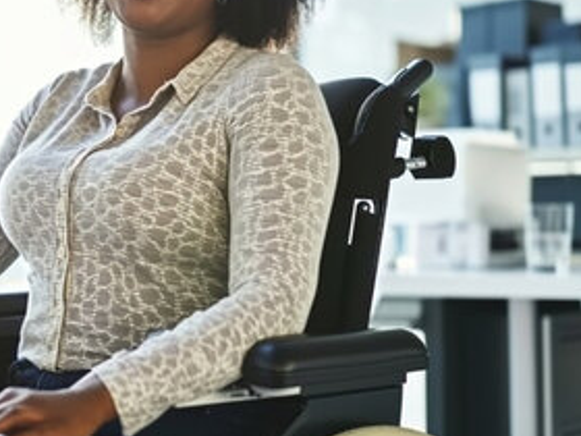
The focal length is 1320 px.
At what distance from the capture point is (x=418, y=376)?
3010 millimetres

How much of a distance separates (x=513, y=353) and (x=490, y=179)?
1.37 feet

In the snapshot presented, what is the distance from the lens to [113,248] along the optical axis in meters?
1.65

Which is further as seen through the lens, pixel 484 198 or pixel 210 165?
pixel 484 198

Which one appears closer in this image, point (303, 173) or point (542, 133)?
point (303, 173)

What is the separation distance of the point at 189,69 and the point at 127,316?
13.3 inches

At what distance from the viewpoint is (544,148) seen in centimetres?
367

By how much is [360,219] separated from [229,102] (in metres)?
0.24

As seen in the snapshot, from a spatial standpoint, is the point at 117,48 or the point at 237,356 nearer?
the point at 237,356

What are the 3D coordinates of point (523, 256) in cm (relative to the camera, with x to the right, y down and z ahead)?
(54, 9, 318)

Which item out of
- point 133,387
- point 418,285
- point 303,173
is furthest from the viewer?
point 418,285

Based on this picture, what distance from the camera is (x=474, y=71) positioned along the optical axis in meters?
3.79

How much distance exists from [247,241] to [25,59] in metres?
3.07

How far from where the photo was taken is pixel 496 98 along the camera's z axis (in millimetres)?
3756

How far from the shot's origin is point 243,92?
1.61m

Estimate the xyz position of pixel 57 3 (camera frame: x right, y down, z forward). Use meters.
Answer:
(-0.37, -0.34, 2.08)

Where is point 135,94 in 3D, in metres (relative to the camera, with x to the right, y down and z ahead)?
(-0.21, -0.17, 1.82)

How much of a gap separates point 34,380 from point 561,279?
4.28 feet

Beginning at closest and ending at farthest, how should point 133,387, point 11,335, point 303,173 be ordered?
1. point 133,387
2. point 303,173
3. point 11,335

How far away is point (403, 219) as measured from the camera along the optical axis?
9.88 feet

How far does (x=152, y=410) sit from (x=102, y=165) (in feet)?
1.46

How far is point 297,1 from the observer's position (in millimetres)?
1866

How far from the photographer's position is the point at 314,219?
1.49 metres
